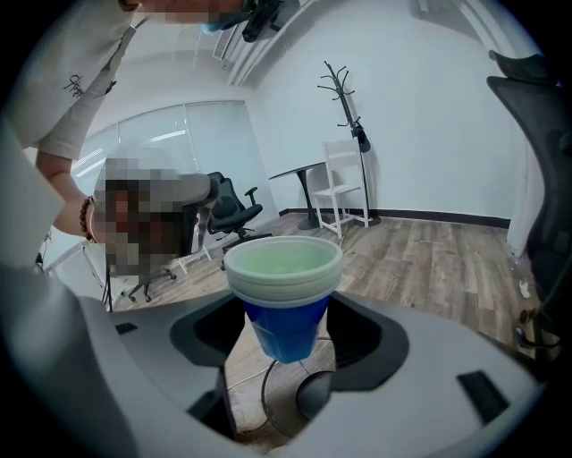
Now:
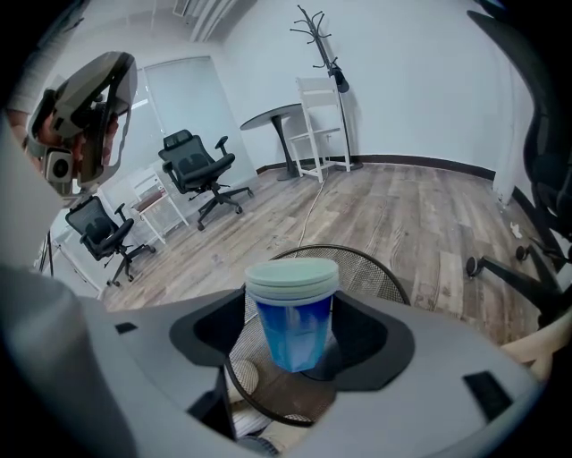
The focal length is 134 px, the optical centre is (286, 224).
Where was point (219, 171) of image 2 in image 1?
[247, 220]
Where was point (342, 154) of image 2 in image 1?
[361, 207]
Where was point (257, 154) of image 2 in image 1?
[281, 198]
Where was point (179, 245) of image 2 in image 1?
[200, 280]
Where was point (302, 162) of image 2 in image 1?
[323, 211]
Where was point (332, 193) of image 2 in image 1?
[349, 254]
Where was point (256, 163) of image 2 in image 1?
[280, 206]
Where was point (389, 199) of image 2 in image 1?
[402, 264]
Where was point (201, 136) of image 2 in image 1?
[232, 179]
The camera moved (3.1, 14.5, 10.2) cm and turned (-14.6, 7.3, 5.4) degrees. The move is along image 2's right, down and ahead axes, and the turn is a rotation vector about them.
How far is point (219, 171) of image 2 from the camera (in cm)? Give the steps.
Same point in image 1: (247, 220)
Lens distortion: too large to triangulate
Estimated depth ≈ 100.3 cm
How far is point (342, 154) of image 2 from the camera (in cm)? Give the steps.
Same point in image 1: (361, 207)
Lens distortion: too large to triangulate
Estimated depth ≈ 136.5 cm
